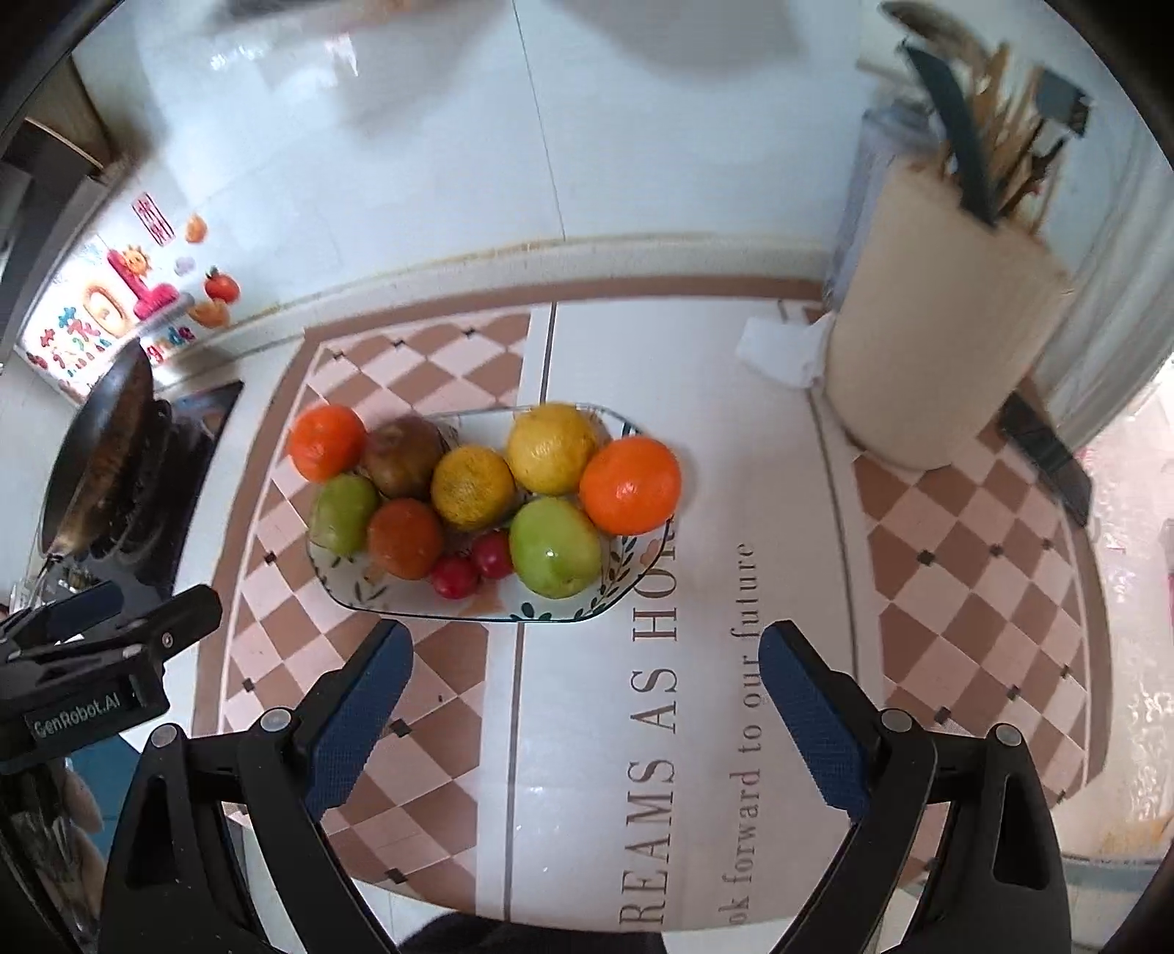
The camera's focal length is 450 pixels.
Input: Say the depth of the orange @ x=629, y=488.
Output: about 252mm
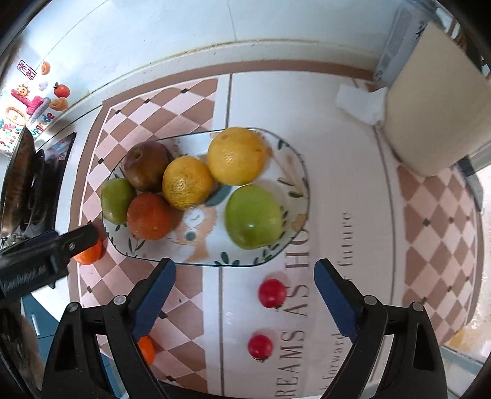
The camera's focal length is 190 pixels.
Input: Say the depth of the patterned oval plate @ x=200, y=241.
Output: about 213mm
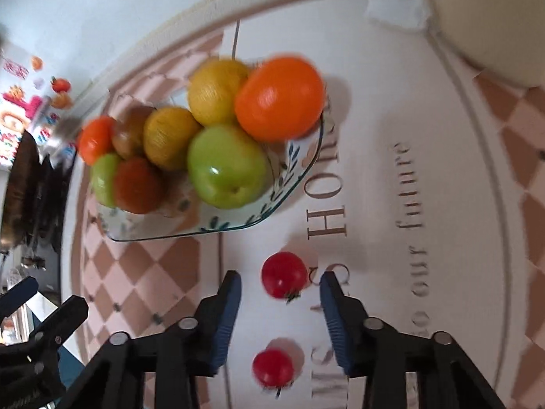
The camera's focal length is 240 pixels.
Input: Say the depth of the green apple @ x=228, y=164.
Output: about 143mm
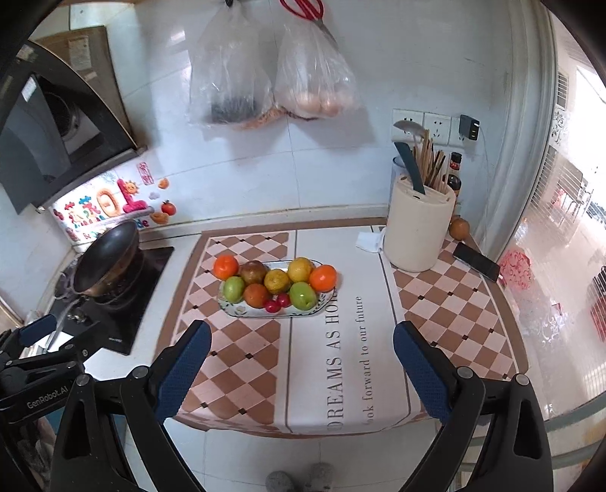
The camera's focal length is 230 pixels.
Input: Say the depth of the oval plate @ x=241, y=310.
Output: about 518mm
